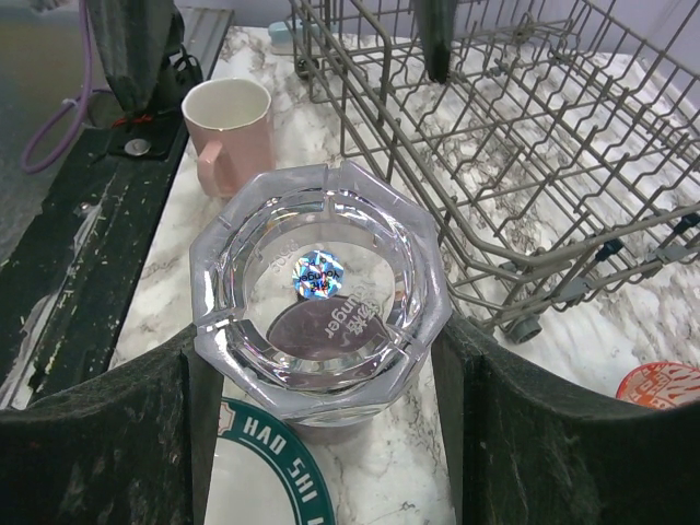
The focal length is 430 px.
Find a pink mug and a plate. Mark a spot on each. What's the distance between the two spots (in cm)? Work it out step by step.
Pink mug: pixel (226, 112), depth ≈ 43.7 cm
Plate: pixel (266, 476), depth ≈ 8.2 cm
Gap across the image ≈ 22.5 cm
Depth gap = 43.7 − 8.2 = 35.5 cm
Total distance = √(gap across the image² + depth gap²) = √(22.5² + 35.5²) = 42.0 cm
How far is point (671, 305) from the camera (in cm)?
43.8
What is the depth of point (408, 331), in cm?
10.3
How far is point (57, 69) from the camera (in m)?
0.602
